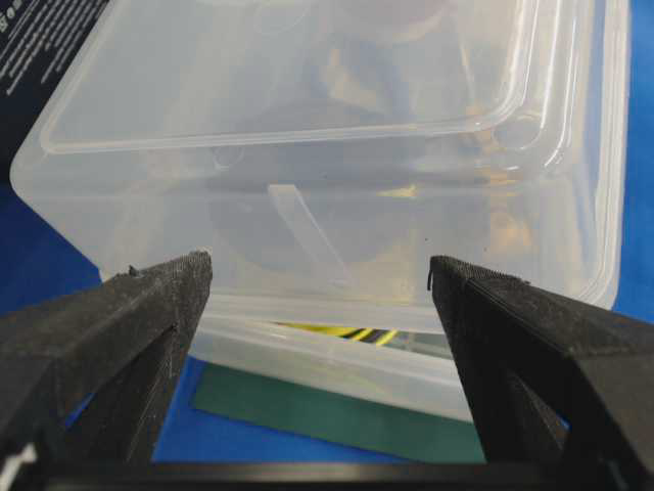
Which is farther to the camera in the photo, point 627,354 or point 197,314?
point 197,314

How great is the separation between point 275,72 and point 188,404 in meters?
0.205

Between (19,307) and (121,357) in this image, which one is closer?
(121,357)

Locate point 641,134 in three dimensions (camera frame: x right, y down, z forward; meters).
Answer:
(0.188, -0.062, 0.373)

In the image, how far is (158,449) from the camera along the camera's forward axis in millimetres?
297

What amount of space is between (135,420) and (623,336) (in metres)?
0.089

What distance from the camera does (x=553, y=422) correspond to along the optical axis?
0.125 metres

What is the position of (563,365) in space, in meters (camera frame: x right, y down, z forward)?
(0.035, 0.018, 0.093)

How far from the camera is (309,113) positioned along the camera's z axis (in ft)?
1.273

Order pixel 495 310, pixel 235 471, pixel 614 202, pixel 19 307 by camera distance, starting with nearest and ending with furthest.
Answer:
pixel 235 471 < pixel 495 310 < pixel 614 202 < pixel 19 307

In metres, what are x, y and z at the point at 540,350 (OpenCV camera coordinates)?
(0.035, 0.017, 0.100)

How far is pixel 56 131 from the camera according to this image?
356mm

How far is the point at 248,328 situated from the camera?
258 millimetres

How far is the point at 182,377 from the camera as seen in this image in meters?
0.315

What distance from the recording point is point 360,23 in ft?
1.353

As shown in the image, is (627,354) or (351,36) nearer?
(627,354)

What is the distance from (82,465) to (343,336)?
6.60 inches

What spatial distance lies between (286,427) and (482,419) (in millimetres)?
182

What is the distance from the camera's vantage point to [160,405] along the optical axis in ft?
0.440

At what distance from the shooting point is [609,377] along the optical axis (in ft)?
0.291

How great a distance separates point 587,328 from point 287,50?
13.15 inches

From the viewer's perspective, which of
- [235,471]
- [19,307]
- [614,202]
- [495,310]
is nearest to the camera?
[235,471]

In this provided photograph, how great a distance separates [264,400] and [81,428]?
0.610ft
